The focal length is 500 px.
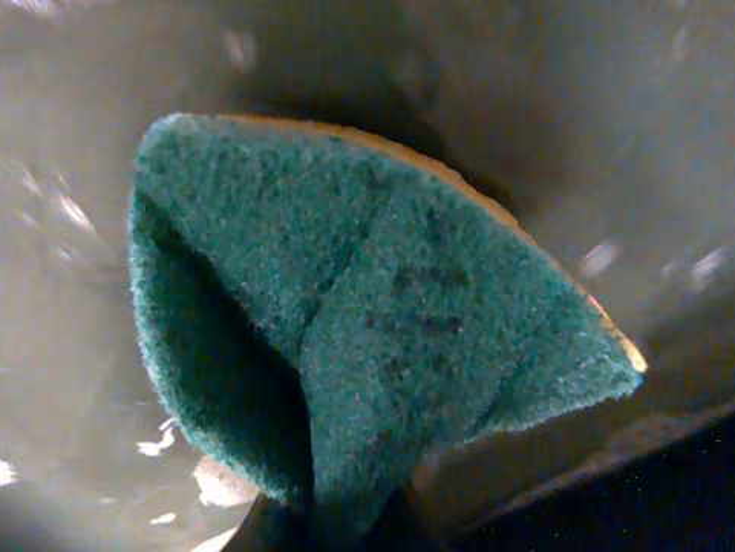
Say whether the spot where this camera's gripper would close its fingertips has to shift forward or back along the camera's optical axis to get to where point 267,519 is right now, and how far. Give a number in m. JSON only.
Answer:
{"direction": "back", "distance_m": 0.034}

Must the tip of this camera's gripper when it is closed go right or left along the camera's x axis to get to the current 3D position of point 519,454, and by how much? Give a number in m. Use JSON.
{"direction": "right", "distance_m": 0.041}

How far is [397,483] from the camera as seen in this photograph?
71mm

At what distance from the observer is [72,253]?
0.085m

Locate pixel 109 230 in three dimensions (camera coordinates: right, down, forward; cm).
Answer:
(-4.5, -0.8, 8.4)

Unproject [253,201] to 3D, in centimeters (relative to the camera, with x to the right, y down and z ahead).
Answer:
(-1.7, -1.1, 7.2)

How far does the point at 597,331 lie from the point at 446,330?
24mm

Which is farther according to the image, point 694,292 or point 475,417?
point 694,292

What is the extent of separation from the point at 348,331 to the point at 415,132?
0.114 feet

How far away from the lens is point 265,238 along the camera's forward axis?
0.241 ft

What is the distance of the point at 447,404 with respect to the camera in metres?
0.074

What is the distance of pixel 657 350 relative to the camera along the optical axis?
0.360 feet

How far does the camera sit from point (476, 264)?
73 millimetres

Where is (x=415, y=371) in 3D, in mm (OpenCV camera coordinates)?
(7, 14, 73)

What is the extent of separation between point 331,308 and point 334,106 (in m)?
0.032

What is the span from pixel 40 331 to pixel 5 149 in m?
0.034

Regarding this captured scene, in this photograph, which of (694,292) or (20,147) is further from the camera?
(694,292)

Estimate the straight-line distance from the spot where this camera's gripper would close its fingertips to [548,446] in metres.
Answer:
0.054

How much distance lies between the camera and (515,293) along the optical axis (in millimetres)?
74

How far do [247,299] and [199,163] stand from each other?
0.071ft

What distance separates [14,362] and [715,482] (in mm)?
147

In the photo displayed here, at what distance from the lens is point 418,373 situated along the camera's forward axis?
2.87 inches

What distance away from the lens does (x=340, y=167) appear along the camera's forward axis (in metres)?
0.070

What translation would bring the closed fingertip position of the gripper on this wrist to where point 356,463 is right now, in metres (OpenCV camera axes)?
(0.004, -0.007, -0.024)
